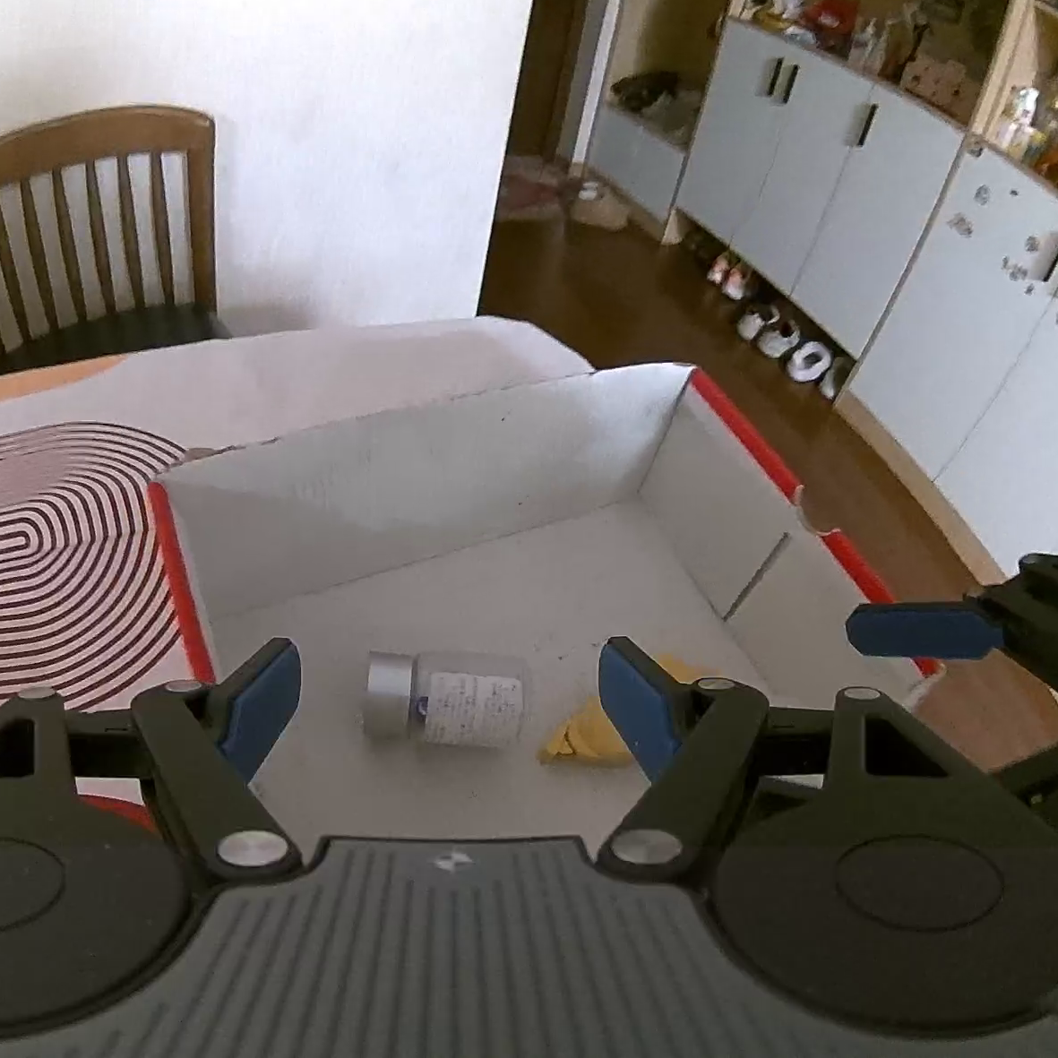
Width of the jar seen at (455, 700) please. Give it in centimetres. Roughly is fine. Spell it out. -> four centimetres
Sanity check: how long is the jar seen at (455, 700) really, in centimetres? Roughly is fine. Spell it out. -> seven centimetres
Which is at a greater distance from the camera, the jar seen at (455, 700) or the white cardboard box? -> the white cardboard box
